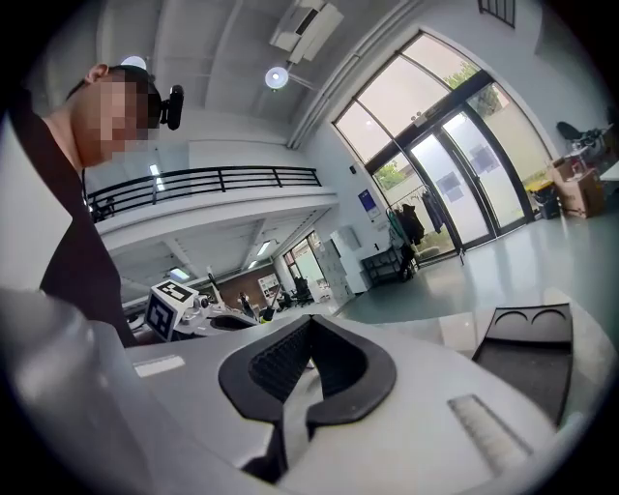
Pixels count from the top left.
How much farther into the scene does the spot at <234, 263> lie than the spot at <401, 257> in m? Roughly is fine.
~2.6 meters
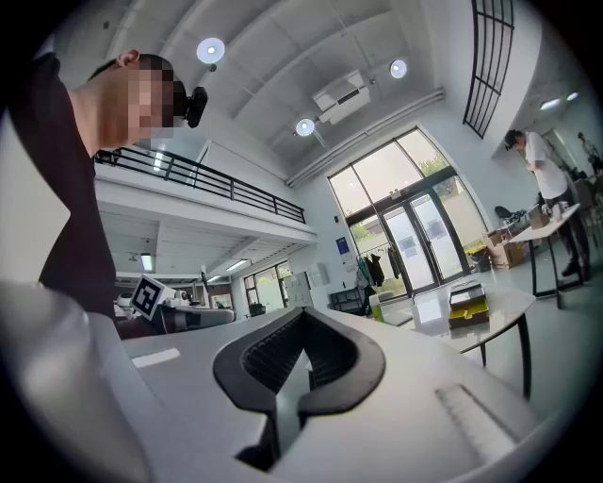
How much farther into the scene does the spot at <237, 274> lie than the spot at <198, 192> in m? Roughly is fine.
~4.4 meters
